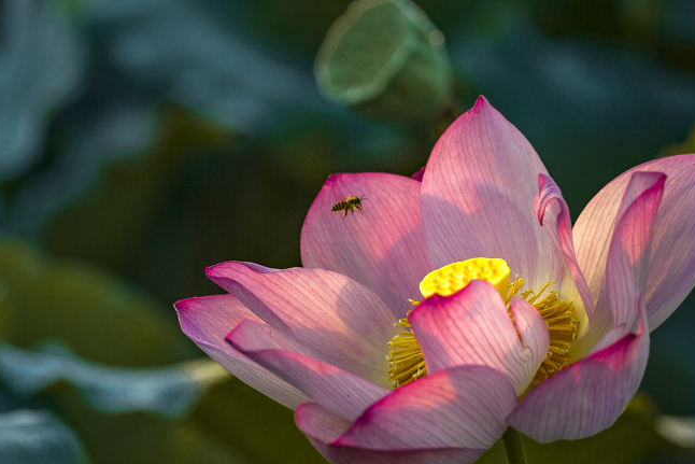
Input: For my lab report, what is the width of the pink petal at 485,198? Round it.
Output: around 4 cm
Input: How long is the yellow seed pod at 466,275 in reality? Round it.
Output: around 3 cm
Input: The lotus flower at 467,305 and the pink petal at 485,198: which of them is farther from the lens?
Output: the pink petal
Input: What's the camera depth reading for the yellow seed pod at 466,275? Round it.
Output: around 48 cm
